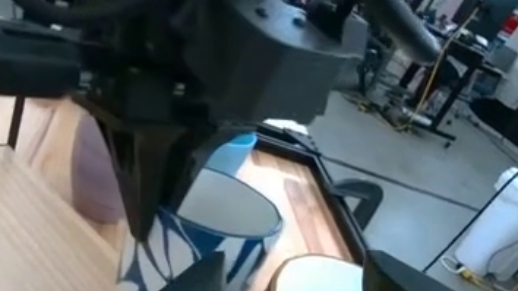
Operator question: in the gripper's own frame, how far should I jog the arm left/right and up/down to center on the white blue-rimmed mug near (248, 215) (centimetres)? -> 1.5 cm left, 6.4 cm down
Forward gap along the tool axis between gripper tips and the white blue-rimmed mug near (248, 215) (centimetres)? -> 17.4 cm
